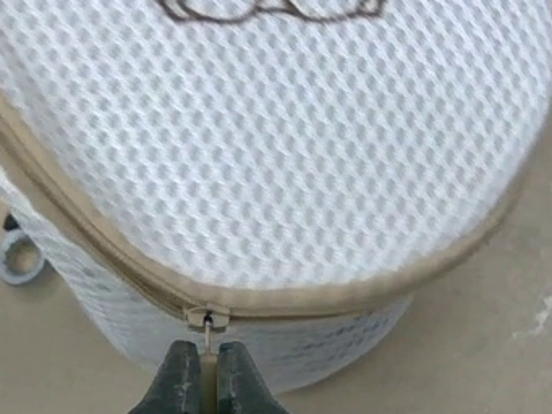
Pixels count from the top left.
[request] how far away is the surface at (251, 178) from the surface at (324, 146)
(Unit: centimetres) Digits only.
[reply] 1.9
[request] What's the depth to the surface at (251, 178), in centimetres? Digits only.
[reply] 16.1
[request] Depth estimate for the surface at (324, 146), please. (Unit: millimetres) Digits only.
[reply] 166
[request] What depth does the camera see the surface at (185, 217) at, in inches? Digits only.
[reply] 6.1
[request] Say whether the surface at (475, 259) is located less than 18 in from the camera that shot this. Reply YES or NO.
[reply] YES
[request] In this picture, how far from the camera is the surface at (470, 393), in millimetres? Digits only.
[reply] 275
